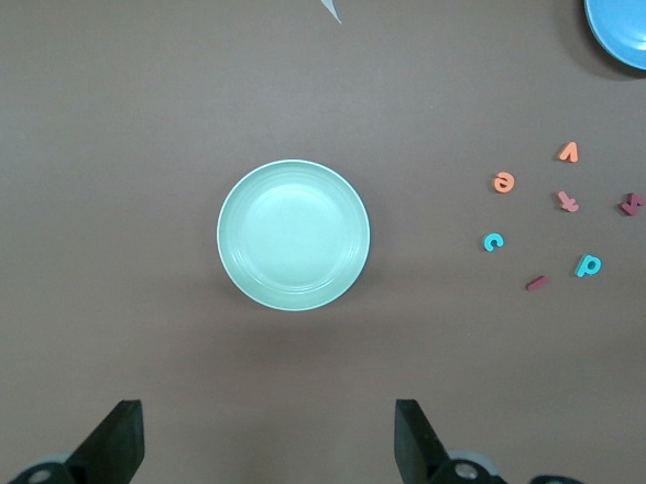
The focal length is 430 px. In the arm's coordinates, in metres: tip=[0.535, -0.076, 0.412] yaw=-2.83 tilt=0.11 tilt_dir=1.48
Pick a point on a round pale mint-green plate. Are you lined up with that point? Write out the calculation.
Round pale mint-green plate: at (292, 221)
Where the gripper would land: (303, 235)
Offset right in the image ~ -0.014 m
Offset up in the image ~ 0.019 m
Image right, in the arm's axes = (cos(yaw), sin(yaw)) = (cos(-2.83), sin(-2.83)) = (-0.952, -0.307)
Image up, in the arm's axes = (-sin(yaw), cos(yaw)) = (0.307, -0.952)
Move = offset right * image right + offset up * image up = -0.014 * (-0.952, -0.307) + 0.019 * (0.307, -0.952) = (0.019, -0.014) m
New position = tip + move = (0.535, -0.076) + (0.019, -0.014) = (0.554, -0.090) m
Length of the move = sqrt(0.019**2 + (-0.014)**2) = 0.024 m
Lined up (within 0.02 m)? 0.024 >= 0.02, so no
